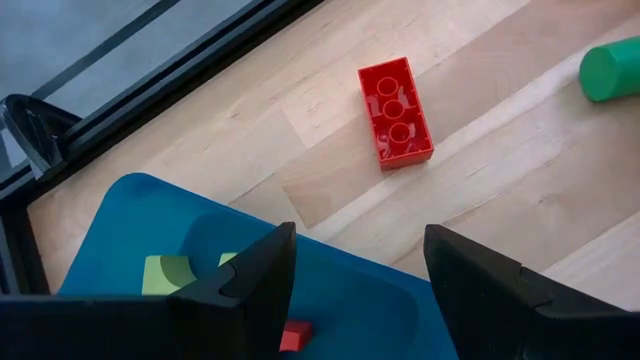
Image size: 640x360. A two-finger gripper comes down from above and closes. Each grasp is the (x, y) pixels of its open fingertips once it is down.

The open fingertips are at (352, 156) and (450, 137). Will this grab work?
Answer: Yes

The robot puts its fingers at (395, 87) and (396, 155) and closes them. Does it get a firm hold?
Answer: No

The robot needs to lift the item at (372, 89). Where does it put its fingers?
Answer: [[352, 130], [434, 110]]

